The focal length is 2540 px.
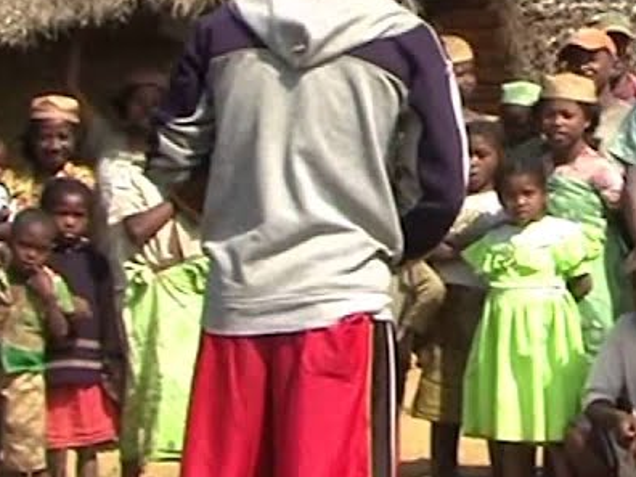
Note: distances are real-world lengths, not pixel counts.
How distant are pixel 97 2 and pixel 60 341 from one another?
219cm

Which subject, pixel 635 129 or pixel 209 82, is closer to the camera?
pixel 209 82

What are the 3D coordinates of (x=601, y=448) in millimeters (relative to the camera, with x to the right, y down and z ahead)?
(929, 691, 8304)

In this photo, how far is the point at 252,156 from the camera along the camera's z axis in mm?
5299

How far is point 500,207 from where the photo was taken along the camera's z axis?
8821 millimetres

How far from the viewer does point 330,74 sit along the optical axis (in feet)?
17.3

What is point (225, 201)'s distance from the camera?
5.35 m

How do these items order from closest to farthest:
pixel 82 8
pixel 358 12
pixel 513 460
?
pixel 358 12 → pixel 513 460 → pixel 82 8

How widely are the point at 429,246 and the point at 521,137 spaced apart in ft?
13.1

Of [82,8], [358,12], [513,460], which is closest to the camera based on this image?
[358,12]

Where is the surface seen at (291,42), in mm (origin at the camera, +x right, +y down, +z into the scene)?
(-55, -407, 5283)

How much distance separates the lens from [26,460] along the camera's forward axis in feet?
27.8

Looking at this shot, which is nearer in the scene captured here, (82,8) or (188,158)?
(188,158)

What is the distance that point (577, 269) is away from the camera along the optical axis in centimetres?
857

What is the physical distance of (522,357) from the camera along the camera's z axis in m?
8.47

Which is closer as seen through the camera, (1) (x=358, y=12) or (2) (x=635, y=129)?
(1) (x=358, y=12)

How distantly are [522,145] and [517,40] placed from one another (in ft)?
17.6

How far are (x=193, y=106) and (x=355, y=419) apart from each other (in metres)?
0.76

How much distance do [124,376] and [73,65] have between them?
267 cm

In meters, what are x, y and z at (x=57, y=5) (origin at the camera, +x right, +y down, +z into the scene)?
(-1.06, -0.95, 10.43)

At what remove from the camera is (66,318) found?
8563mm

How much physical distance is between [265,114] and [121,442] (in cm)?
353

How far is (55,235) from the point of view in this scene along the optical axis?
8574 millimetres
